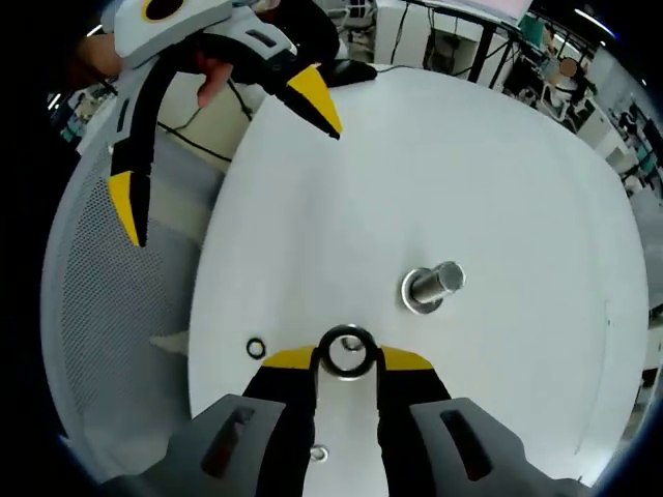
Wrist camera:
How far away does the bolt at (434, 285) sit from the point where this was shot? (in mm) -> I'd estimate 114 millimetres.
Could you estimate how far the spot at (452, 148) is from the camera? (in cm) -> Somewhere near 21.8 centimetres.
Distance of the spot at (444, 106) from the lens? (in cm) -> I'd estimate 24.9 centimetres.
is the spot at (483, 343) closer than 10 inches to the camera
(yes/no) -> Yes
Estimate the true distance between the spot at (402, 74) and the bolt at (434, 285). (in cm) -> Best guess: 38.2 centimetres.
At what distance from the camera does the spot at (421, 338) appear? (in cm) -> The depth is 15.7 centimetres.
